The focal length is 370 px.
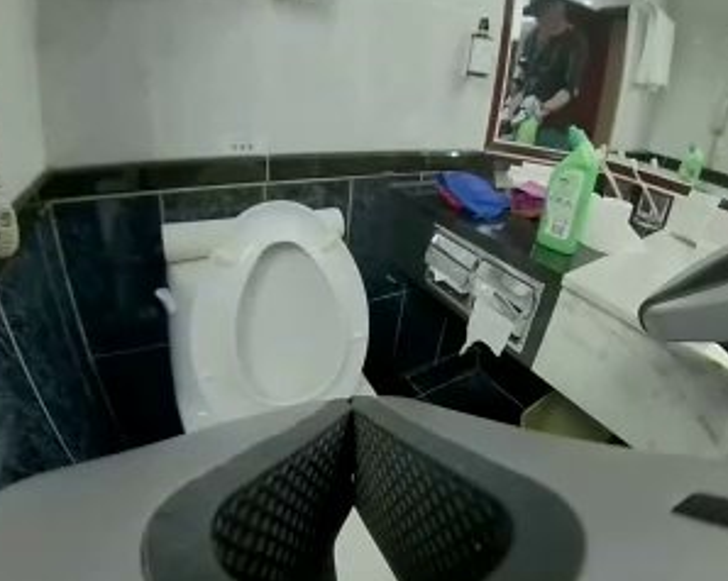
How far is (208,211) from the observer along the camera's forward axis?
765 millimetres

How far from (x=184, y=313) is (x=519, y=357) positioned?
26.29 inches

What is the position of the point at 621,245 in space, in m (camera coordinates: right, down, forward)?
(0.567, -0.080, 0.721)

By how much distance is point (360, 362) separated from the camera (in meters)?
0.81

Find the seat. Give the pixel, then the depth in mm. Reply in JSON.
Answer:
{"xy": [277, 223], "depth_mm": 630}

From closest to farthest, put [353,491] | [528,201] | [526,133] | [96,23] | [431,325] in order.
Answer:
[353,491]
[96,23]
[528,201]
[526,133]
[431,325]

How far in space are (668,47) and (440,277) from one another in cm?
193.6

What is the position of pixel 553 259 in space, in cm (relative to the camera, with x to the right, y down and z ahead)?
(36.0, -4.9, 66.3)

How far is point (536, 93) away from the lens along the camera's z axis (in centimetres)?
102.8

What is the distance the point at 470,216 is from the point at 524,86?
577mm

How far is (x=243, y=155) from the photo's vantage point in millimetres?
739

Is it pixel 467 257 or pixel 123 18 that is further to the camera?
pixel 467 257

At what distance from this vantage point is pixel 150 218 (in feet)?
2.32

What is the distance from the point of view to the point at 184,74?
58.9 centimetres

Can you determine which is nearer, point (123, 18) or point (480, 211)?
point (123, 18)

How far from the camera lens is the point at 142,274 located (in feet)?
2.51

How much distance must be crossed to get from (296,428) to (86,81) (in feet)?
2.49

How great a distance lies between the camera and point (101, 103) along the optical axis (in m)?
0.54
